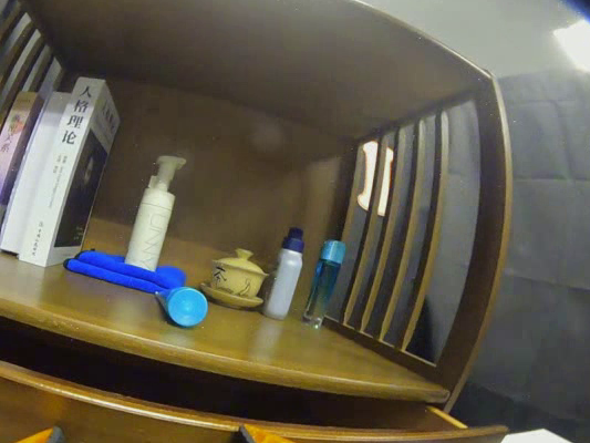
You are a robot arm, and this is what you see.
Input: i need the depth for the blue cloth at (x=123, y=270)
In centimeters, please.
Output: I'd say 37.4cm.
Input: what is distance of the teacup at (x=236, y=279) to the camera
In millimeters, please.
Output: 455mm from the camera.
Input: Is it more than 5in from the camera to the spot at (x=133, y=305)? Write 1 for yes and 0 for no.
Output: 1
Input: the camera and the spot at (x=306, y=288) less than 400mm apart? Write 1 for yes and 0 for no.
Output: 0
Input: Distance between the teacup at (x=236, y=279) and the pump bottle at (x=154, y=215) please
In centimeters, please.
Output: It's about 14.1cm.
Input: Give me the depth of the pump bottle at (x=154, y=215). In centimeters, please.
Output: Estimated at 43.6cm.
